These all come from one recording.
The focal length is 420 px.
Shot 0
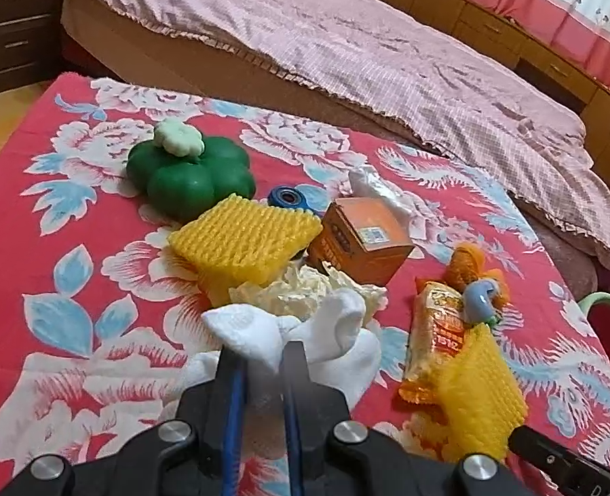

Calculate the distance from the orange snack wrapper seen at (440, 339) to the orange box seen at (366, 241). 78mm.
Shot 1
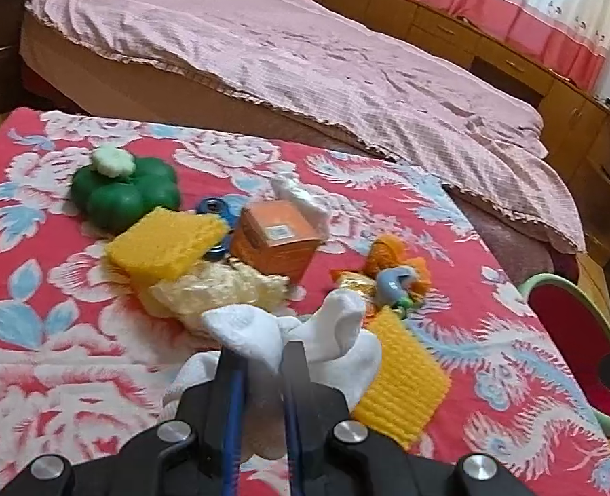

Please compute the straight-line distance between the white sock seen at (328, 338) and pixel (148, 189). 238mm.
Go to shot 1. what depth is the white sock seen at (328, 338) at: 123mm.
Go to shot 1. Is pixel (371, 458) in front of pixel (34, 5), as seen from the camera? Yes.
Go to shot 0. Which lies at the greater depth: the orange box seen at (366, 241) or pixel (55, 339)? The orange box seen at (366, 241).
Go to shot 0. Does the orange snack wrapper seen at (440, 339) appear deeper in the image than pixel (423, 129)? No.
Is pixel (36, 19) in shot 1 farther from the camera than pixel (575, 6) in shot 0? No.
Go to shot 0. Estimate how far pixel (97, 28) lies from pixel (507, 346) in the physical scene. 1413mm.
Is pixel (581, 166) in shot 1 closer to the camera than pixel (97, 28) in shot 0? No.
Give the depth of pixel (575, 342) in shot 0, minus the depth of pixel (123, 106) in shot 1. -735mm.
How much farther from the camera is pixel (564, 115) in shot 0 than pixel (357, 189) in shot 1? 1146mm.
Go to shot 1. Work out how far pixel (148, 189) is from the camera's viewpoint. 309mm.
